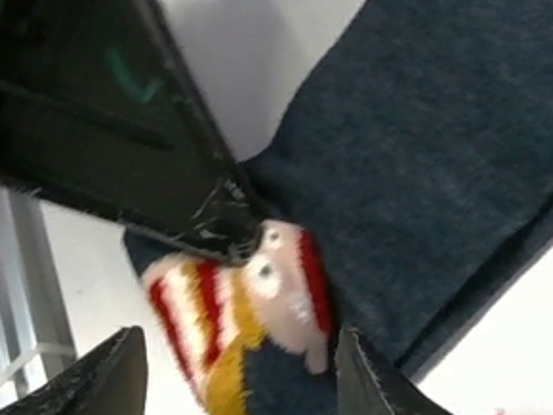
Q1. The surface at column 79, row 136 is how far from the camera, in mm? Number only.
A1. 189

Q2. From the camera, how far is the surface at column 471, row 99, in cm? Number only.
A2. 18.6

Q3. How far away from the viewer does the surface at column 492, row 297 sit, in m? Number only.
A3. 0.175

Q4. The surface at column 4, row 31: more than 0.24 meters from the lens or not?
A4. no

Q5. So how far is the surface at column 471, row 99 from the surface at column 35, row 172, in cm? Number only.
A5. 11.0

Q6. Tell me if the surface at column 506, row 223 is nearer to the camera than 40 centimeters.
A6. yes

